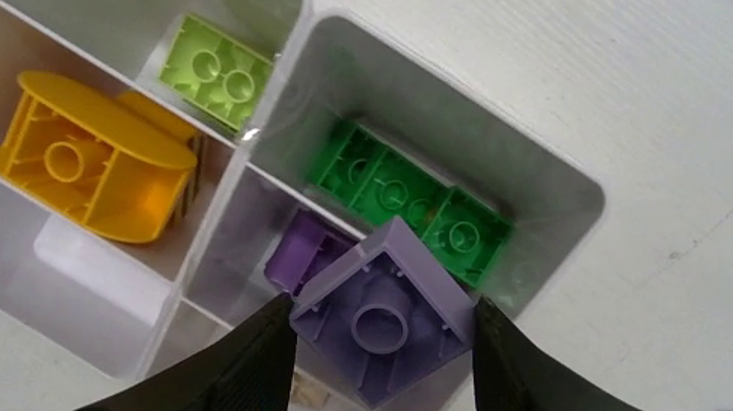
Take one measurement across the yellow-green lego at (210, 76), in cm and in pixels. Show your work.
Physical size ≈ 3.1 cm
Endpoints: (193, 105), (233, 39)
Size in pixels = √((233 − 193)² + (105 − 39)²) = 77 px
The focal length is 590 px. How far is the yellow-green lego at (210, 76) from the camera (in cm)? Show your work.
Depth = focal length × physical size ÷ size in pixels = 590 × 3.1 ÷ 77 = 23.8 cm
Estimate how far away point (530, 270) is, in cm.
19.0
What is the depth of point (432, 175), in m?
0.266
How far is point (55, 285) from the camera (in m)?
0.260
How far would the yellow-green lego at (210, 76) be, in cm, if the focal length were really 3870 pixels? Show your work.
Depth = focal length × physical size ÷ size in pixels = 3870 × 3.1 ÷ 77 = 155.8 cm
